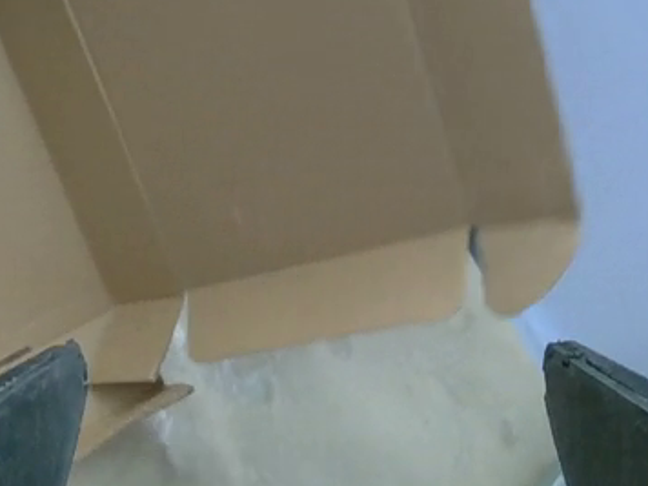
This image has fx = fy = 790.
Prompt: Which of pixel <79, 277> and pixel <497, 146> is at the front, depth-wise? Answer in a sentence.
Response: It looks like pixel <497, 146> is nearer.

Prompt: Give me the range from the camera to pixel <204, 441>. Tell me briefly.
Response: Roughly 54 centimetres.

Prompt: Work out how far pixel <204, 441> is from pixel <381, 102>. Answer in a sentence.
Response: The distance is about 27 centimetres.

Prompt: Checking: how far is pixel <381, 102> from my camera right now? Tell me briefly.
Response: Roughly 41 centimetres from the viewpoint.

